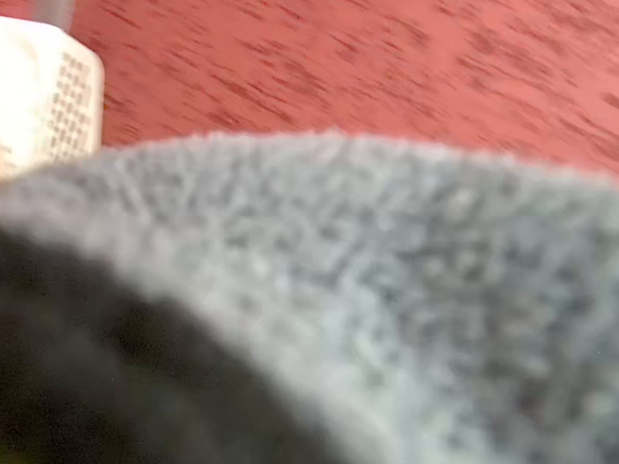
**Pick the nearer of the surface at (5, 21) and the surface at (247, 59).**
the surface at (5, 21)

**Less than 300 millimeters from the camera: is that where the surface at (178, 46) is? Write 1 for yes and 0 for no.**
0

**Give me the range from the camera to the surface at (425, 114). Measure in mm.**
~627 millimeters

